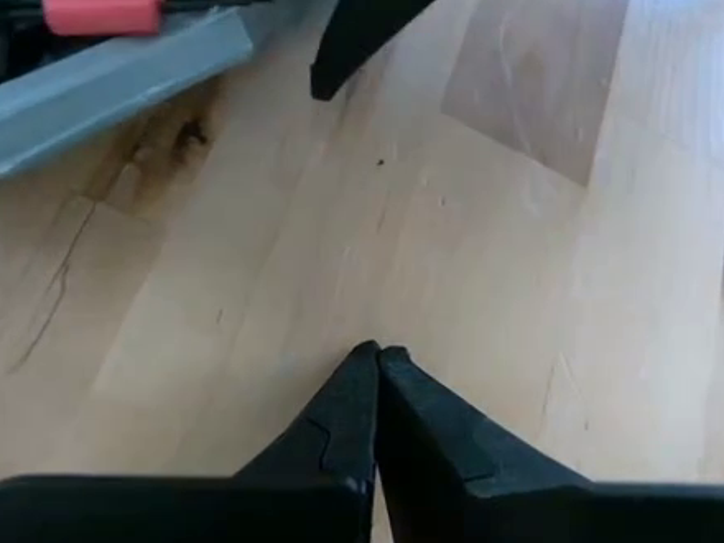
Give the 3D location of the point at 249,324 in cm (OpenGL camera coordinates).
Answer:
(-2.2, -1.1, -10.3)

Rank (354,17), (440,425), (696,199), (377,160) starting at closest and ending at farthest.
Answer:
(440,425) → (354,17) → (377,160) → (696,199)

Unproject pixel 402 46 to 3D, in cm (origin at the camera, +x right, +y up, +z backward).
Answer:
(1.0, 5.5, -13.4)

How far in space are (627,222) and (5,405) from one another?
145mm

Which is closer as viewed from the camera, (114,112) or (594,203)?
(114,112)

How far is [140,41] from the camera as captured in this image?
0.080 metres

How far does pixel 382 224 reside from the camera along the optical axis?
0.119 metres

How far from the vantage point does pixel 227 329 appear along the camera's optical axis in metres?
0.101

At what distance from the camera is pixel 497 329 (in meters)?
0.122

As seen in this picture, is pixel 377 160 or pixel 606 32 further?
pixel 606 32

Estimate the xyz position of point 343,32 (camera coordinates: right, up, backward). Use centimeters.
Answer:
(-0.4, 4.4, -9.8)

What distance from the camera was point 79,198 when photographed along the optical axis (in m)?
0.098

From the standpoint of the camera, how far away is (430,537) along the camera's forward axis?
68mm

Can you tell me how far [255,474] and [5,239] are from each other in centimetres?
7.0

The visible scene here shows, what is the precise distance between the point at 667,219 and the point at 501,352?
6.5 cm

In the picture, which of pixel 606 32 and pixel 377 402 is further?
pixel 606 32

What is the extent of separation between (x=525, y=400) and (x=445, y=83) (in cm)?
7.8

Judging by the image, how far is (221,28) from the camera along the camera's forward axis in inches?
3.39

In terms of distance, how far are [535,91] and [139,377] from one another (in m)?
0.120

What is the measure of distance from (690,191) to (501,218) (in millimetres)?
61

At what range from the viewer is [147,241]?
10.0cm

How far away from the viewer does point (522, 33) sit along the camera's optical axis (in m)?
0.149

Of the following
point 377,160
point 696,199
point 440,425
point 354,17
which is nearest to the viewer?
point 440,425
